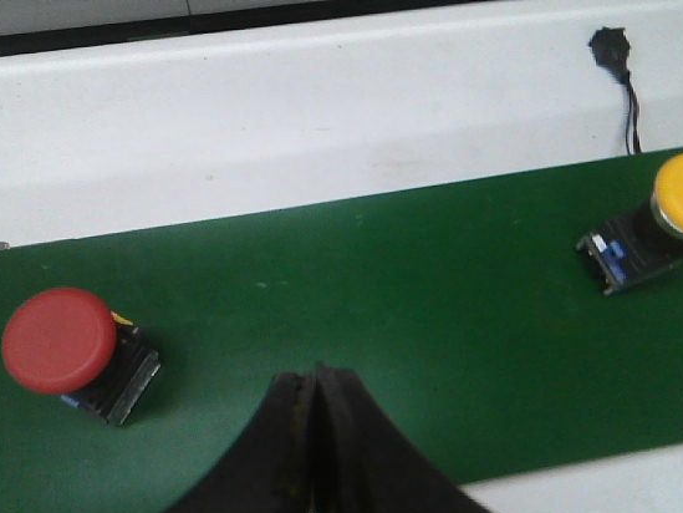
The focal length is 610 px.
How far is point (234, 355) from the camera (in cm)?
28.4
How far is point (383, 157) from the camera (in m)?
0.40
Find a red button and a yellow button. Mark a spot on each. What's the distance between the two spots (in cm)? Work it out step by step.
Red button: pixel (59, 336), depth ≈ 22.8 cm
Yellow button: pixel (681, 181), depth ≈ 25.0 cm
Offset across the image ≈ 25.1 cm
Depth offset = 25.0 - 22.8 = 2.2 cm
Distance = √(offset across the image² + depth offset²) = √(25.1² + 2.2²) = 25.2 cm
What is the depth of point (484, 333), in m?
0.29
